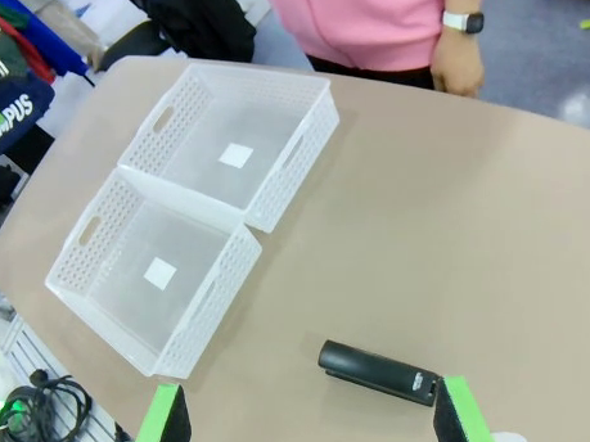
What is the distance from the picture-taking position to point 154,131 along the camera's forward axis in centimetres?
73.3

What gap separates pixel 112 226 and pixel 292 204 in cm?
30.4

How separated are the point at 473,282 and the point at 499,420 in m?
0.147

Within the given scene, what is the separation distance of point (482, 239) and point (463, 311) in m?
0.084

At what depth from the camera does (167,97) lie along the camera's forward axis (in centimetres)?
72.7

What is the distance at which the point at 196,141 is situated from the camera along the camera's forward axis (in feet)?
2.467

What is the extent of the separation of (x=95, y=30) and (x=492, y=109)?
3.582 meters

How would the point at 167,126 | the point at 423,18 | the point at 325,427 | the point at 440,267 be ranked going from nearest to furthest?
the point at 325,427 < the point at 440,267 < the point at 423,18 < the point at 167,126

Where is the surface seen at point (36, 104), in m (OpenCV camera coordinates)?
(-0.417, -0.195, 0.662)

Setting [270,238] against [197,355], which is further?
[270,238]

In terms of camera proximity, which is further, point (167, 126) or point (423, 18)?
point (167, 126)

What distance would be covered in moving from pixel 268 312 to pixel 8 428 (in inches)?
26.62

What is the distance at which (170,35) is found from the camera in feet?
6.583

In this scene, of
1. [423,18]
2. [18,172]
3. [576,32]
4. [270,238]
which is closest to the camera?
[270,238]

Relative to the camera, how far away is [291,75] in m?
0.620

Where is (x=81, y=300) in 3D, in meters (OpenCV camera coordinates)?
(-0.320, 0.113, 0.643)

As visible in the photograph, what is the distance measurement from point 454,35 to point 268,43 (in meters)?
1.905

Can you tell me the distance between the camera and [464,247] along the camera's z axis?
48.3 centimetres

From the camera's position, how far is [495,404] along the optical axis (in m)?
0.392

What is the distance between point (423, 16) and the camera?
0.660 m

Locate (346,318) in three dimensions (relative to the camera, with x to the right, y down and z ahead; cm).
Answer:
(5.6, 10.6, 50.1)

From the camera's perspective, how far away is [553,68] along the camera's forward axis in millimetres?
1602

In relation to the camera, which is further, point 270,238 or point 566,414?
point 270,238
